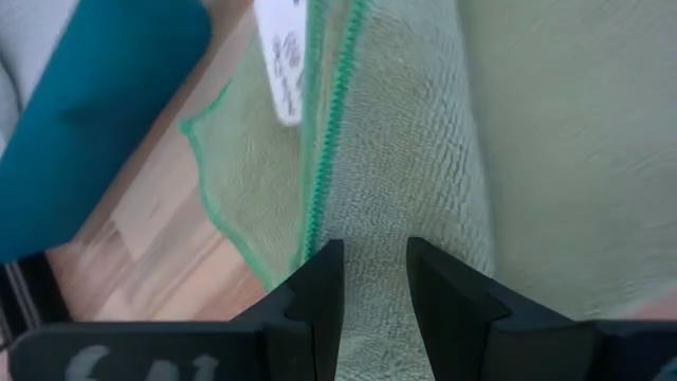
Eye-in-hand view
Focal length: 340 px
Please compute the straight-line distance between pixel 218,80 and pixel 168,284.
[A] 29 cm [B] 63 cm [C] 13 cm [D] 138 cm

C

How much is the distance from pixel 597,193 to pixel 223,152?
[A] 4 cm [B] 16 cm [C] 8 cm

B

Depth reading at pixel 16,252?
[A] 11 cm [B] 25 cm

B

